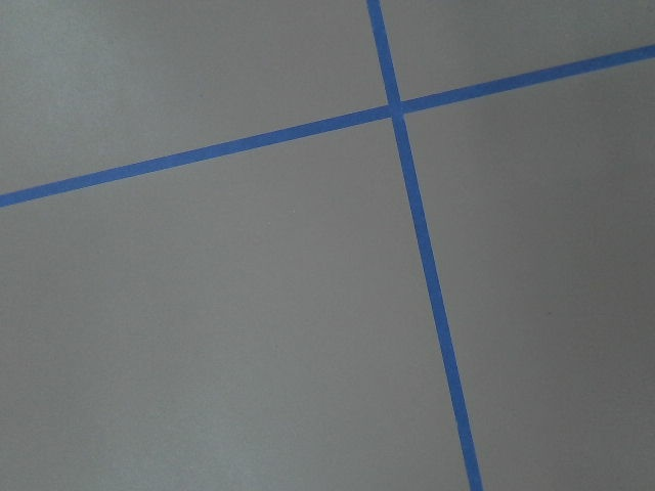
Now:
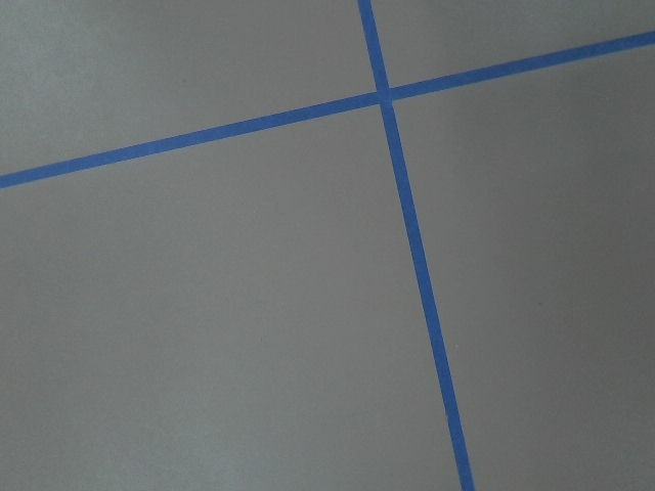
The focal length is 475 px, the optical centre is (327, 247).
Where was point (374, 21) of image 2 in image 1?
[385, 36]
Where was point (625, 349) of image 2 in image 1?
[634, 358]
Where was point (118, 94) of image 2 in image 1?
[138, 109]
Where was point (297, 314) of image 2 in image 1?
[310, 322]
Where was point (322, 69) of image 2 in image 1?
[335, 83]
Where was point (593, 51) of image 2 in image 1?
[604, 63]
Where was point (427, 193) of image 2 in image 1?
[437, 205]
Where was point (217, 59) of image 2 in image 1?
[233, 75]
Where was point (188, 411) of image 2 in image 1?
[207, 414]
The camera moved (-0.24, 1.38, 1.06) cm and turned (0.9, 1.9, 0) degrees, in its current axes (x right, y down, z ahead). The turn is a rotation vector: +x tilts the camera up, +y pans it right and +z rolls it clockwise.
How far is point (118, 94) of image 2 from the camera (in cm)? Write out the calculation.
In image 1: (138, 109)
Lens distortion: small
Without the rotation = (138, 109) rotated by (-0.9, -1.9, 0) degrees = (120, 115)
Disparity in y = 115 - 94 = 21 px
Pixels from centre = 115 - 247 = -132 px
Depth = (focal length × move down - pixels from centre × move ahead) / disparity = (475 × 1.38 - (-132) × 1.06) / 21 = (655.5 - (-139.92)) / 21 = 795.42 / 21 = 37.9 cm
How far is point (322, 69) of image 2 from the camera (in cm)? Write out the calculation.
In image 1: (335, 83)
Lens distortion: small
Without the rotation = (335, 83) rotated by (-0.9, -1.9, 0) degrees = (319, 91)
Disparity in y = 91 - 69 = 22 px
Pixels from centre = 91 - 247 = -156 px
Depth = (focal length × move down - pixels from centre × move ahead) / disparity = (475 × 1.38 - (-156) × 1.06) / 22 = (655.5 - (-165.36)) / 22 = 820.86 / 22 = 37.3 cm
